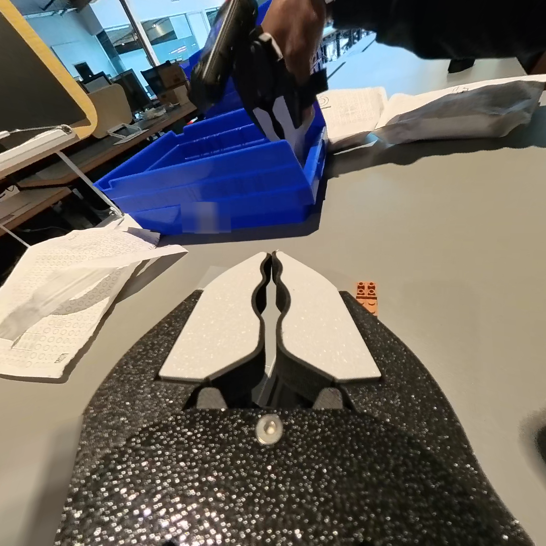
[request] Pick the farther one: the grey table at column 428, row 236 or the small orange-brown brick at column 367, row 297.
[reply] The grey table.
[request] Does the camera see the flat printed paper bag at column 68, row 295 from a shorter distance than the monitor at column 35, row 74?
[reply] Yes.
[request] What is the distance between the camera and the spot at pixel column 314, row 26?
[reply] Approx. 0.257 metres.
